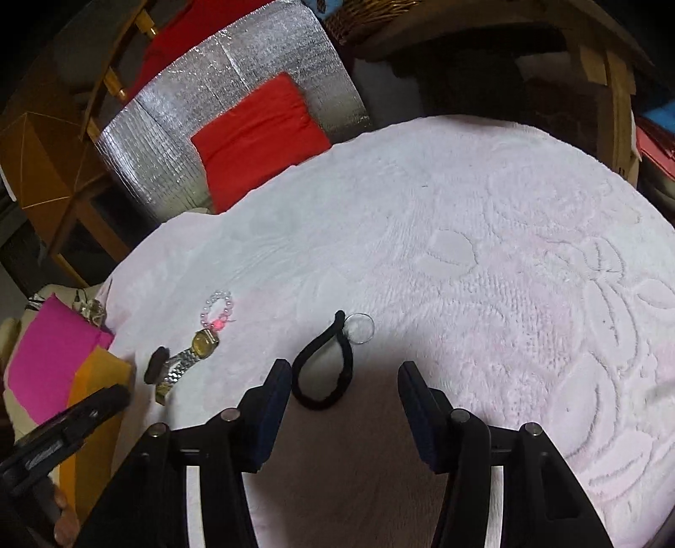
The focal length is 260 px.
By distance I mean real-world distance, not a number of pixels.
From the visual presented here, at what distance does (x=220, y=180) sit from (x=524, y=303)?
2.685 ft

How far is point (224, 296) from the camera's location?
0.843 feet

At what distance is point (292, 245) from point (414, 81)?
3.045 ft

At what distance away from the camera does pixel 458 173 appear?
0.23 m

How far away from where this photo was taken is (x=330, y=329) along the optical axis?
0.17 meters

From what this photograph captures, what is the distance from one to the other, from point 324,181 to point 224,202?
462 millimetres

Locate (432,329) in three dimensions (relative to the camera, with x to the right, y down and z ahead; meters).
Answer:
(0.053, 0.019, 0.143)

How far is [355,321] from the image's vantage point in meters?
0.17

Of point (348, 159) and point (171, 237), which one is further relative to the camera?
point (171, 237)

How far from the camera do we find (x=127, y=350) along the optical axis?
0.34 meters

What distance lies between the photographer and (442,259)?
0.570ft

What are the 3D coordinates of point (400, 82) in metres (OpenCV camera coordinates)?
(0.221, -0.794, 0.695)

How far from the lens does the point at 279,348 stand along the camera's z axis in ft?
0.59

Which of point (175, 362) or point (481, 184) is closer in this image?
point (481, 184)

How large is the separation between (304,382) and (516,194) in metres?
0.23

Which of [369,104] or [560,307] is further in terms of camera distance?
[369,104]

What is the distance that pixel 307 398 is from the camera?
0.469 feet
